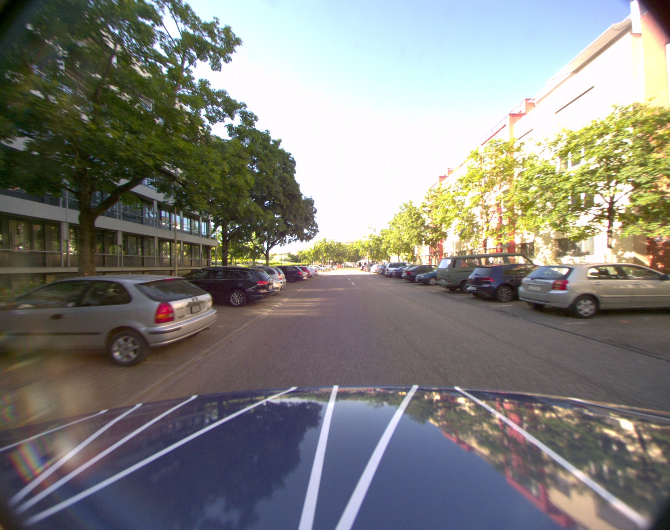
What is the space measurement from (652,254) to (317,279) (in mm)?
24795

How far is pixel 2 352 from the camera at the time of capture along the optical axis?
3490 millimetres

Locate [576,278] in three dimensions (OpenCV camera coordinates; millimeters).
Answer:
(6374, 294, 6242)

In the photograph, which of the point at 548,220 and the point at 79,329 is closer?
the point at 79,329

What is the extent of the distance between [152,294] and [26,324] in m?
1.60

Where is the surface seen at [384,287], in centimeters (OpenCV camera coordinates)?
(338, 141, 1639)

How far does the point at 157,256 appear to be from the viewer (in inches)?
894

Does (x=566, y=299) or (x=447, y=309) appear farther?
(x=447, y=309)

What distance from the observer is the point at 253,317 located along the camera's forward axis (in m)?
7.72

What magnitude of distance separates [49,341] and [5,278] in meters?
17.2

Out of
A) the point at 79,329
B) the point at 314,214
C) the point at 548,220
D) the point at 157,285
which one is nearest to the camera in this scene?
the point at 79,329

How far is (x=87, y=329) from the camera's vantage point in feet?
11.3

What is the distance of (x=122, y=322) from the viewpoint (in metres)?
3.53

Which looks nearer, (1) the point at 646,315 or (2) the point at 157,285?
(2) the point at 157,285

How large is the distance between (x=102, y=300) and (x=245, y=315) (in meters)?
4.04

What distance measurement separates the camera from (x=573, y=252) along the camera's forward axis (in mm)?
17858

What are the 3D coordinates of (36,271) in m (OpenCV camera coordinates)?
(-17.23, 0.21, 13.53)

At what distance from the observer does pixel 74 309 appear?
403 cm

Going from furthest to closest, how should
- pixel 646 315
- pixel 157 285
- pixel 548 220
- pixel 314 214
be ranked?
pixel 314 214, pixel 548 220, pixel 646 315, pixel 157 285

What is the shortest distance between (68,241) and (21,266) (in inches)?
97.1

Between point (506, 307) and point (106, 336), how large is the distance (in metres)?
11.0

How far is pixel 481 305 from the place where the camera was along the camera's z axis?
917cm

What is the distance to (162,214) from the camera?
28.7 m
